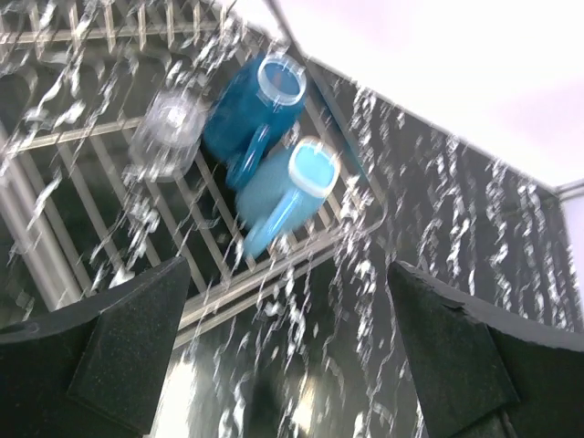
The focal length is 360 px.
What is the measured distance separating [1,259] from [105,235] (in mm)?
82

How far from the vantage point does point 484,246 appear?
0.64 metres

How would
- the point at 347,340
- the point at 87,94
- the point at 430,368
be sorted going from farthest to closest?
1. the point at 347,340
2. the point at 87,94
3. the point at 430,368

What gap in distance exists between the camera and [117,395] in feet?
0.29

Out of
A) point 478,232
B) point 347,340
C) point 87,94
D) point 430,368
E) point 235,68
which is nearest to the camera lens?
point 430,368

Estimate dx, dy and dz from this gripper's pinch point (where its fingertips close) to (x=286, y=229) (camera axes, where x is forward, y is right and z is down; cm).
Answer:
(21.7, -0.5, -1.2)

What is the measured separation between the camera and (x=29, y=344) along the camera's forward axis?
5.8 cm

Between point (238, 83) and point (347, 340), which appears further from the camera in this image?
point (347, 340)

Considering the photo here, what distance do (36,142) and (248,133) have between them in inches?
8.15

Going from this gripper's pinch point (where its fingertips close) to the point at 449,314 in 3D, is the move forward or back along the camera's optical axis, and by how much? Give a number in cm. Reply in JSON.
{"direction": "back", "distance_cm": 5.5}

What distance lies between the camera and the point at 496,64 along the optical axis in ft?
1.87

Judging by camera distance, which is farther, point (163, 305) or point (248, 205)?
point (248, 205)

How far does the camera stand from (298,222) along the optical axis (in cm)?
35.7

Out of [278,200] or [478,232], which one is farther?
[478,232]

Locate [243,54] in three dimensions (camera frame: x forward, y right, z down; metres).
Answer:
(0.499, -0.071, -0.237)

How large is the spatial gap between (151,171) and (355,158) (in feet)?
0.99

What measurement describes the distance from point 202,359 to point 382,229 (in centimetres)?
31.1

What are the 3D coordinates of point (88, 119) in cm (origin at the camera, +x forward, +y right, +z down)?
(37.1, -21.6, -10.8)

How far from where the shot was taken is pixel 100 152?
36.8cm

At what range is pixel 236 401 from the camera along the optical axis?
36.2 cm

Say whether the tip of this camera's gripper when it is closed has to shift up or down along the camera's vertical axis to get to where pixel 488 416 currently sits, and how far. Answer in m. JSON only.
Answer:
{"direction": "down", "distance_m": 0.023}

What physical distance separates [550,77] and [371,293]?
0.47 m

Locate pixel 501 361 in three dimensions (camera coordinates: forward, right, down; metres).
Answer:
(0.071, 0.042, 0.028)

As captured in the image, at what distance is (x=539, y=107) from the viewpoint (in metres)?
0.64

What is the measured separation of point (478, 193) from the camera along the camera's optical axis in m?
0.68

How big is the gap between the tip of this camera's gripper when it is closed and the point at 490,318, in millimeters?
81

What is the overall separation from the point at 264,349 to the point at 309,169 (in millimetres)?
205
